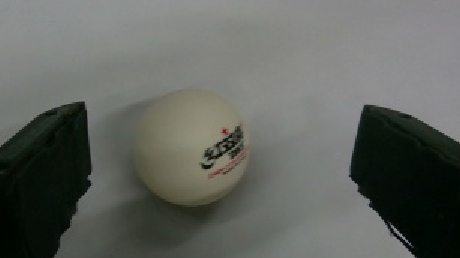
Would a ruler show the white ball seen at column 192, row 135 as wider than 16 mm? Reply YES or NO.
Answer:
YES
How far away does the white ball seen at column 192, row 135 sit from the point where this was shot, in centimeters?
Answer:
9.5 cm
